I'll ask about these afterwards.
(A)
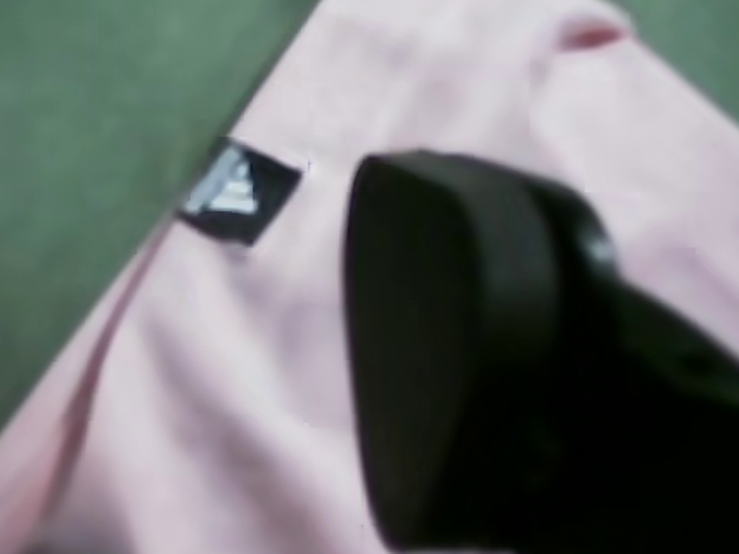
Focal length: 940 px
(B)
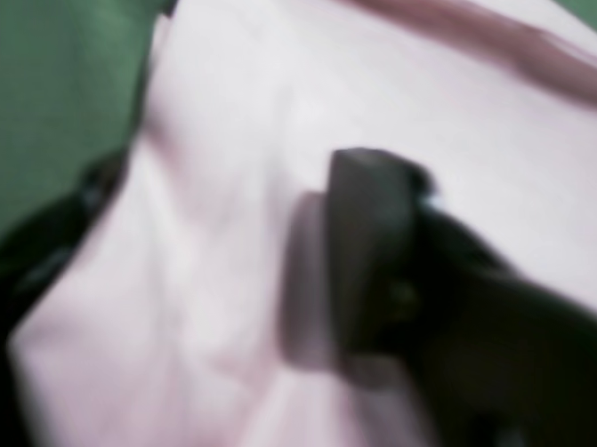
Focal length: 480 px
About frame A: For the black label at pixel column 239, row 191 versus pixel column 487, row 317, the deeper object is the black label at pixel column 239, row 191.
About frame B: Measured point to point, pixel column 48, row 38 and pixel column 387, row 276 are 4.0 inches apart.
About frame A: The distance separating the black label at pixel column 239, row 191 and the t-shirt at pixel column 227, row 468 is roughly 2.0 inches.
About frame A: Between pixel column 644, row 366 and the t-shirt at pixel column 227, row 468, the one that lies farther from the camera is the t-shirt at pixel column 227, row 468.
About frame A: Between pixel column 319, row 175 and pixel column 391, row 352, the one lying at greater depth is pixel column 319, row 175.
